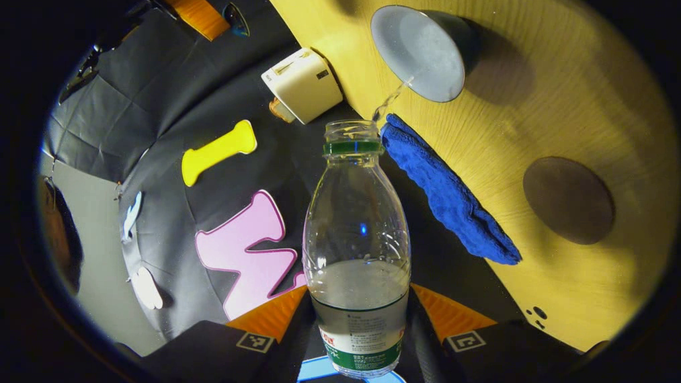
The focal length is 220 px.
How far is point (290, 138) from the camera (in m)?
0.551
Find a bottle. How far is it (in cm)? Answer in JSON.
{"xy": [355, 254], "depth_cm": 9.1}
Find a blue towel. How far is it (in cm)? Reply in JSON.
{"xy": [457, 209], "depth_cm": 30.8}
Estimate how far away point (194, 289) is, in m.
0.402
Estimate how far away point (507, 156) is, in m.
0.138
